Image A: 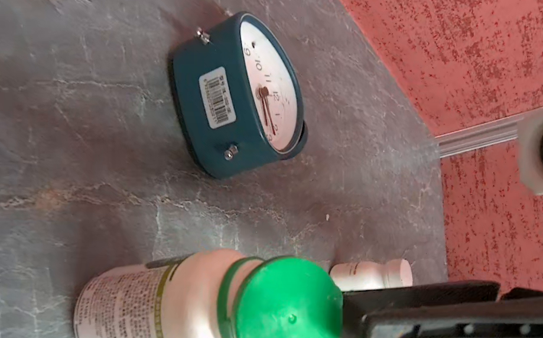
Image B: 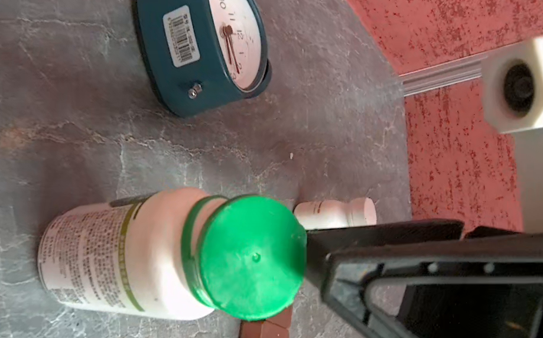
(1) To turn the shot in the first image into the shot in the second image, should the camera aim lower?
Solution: yes
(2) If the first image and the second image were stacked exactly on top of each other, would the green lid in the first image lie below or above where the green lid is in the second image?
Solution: below
